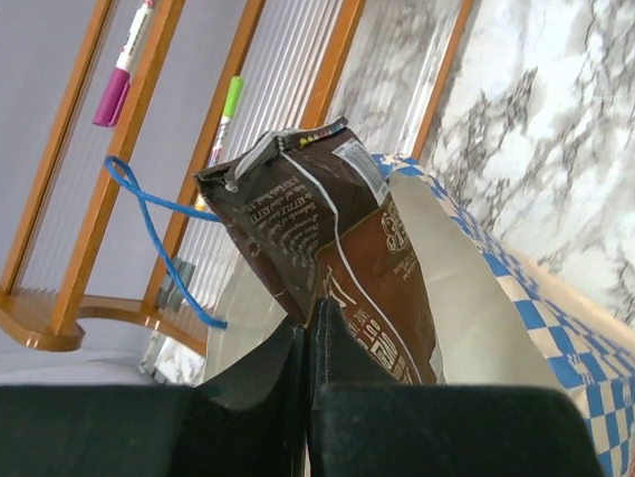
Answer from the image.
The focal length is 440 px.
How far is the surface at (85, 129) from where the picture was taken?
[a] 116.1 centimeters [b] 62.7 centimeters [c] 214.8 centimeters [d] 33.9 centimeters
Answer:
d
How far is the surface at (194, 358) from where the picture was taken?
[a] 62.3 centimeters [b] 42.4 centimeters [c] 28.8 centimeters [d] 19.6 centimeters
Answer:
a
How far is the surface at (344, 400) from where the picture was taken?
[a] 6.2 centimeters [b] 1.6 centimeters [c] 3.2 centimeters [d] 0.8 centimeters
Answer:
c
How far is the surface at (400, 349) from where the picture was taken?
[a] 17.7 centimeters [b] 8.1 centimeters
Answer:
a
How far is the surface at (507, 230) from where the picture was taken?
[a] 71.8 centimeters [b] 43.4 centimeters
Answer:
b
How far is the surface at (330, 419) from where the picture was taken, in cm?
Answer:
3.1 centimeters
